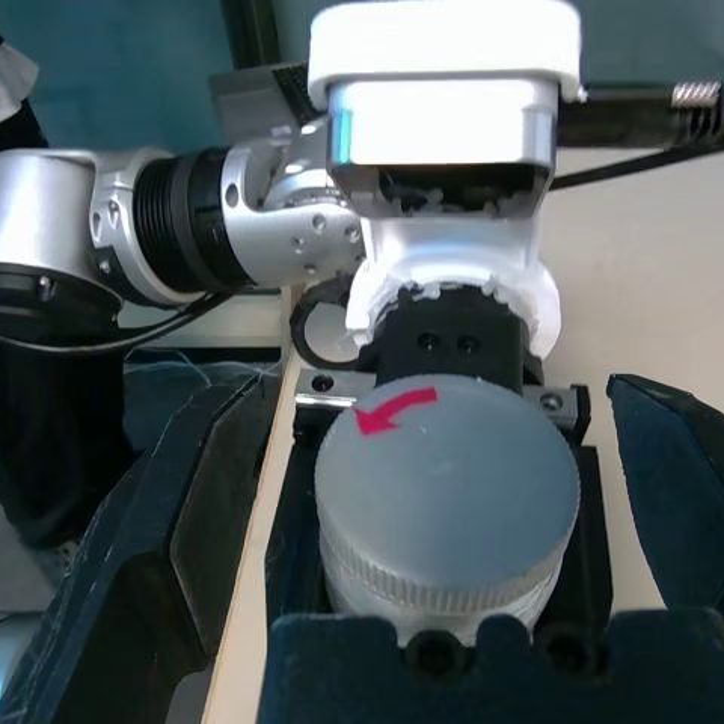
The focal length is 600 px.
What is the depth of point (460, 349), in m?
0.17
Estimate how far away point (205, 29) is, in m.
1.11
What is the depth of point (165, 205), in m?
0.25
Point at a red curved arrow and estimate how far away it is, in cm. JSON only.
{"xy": [376, 421], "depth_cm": 11.6}
